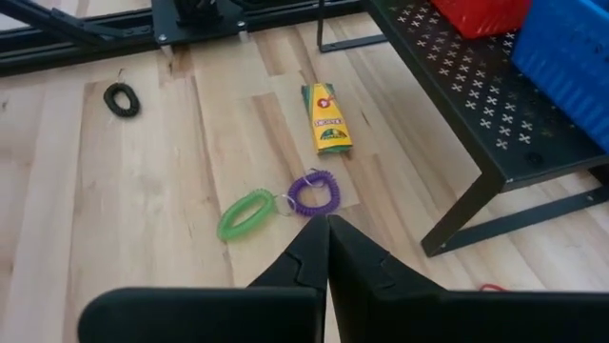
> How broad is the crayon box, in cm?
That'd be about 3.7 cm.
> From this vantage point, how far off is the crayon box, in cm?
That's 34.5 cm.
